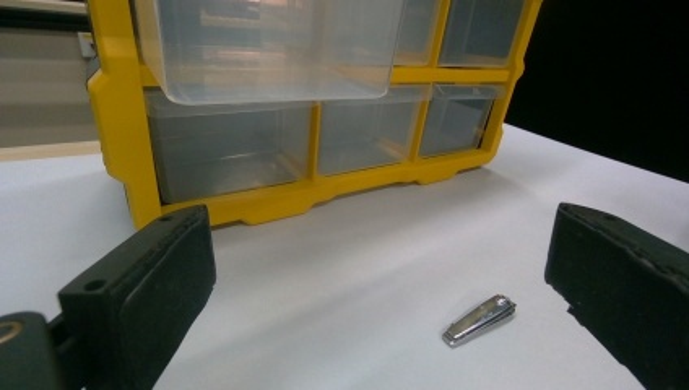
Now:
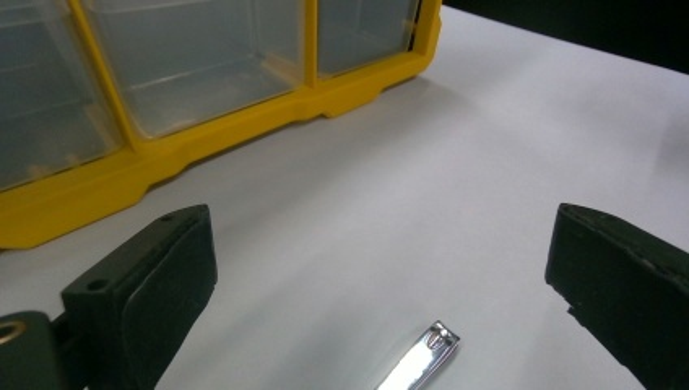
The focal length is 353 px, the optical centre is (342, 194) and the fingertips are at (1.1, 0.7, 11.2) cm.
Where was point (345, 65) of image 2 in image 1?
[433, 151]
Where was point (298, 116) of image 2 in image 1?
[401, 179]
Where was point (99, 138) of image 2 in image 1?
[289, 172]
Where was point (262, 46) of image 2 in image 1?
[378, 134]
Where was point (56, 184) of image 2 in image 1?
[266, 191]
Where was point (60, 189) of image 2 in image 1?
[271, 194]
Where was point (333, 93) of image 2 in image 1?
[425, 167]
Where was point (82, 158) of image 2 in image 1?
[281, 181]
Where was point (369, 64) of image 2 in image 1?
[449, 153]
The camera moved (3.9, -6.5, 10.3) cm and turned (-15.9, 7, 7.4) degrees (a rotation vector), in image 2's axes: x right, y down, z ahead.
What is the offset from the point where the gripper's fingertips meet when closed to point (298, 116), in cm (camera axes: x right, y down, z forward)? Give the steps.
In image 1: (401, 179)
Lens distortion: small
Without the rotation = (401, 179) rotated by (15.9, -7, -7.4) degrees = (350, 73)
Parallax in x = 350 − 298 = 52 px
Pixels from centre = 350 − 342 = 8 px
Depth = (focal length × move right − pixels from centre × move ahead) / parallax = (353 × 3.9 − 8 × 10.3) / 52 = (1376.7 − 82.4) / 52 = 1294.3 / 52 = 24.9 cm
Right of the camera = (x − centre x) × depth / focal length = (298 − 342) × 24.9 / 353 = -3.1 cm
Down from the camera = (y − centre y) × depth / focal length = (116 − 194) × 24.9 / 353 = -5.5 cm
Offset = (right, down, depth) − fingertips = (-3.1, -5.5, 24.9) − (1.1, 0.7, 11.2) = (-4.2, -6.2, 13.7) cm
Between the fingers? no
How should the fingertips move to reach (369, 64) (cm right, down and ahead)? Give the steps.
In image 1: (449, 153)
Lens distortion: small
Without the rotation = (449, 153) rotated by (15.9, -7, -7.4) degrees = (397, 39)
Parallax in x = 397 − 369 = 28 px
Pixels from centre = 397 − 342 = 55 px
Depth = (focal length × move right − pixels from centre × move ahead) / parallax = (353 × 3.9 − 55 × 10.3) / 28 = (1376.7 − 566.5) / 28 = 810.2 / 28 = 28.9 cm
Right of the camera = (x − centre x) × depth / focal length = (369 − 342) × 28.9 / 353 = 2.2 cm
Down from the camera = (y − centre y) × depth / focal length = (64 − 194) × 28.9 / 353 = -10.6 cm
Offset = (right, down, depth) − fingertips = (2.2, -10.6, 28.9) − (1.1, 0.7, 11.2) = (1.1, -11.3, 17.7) cm
Between the fingers? no
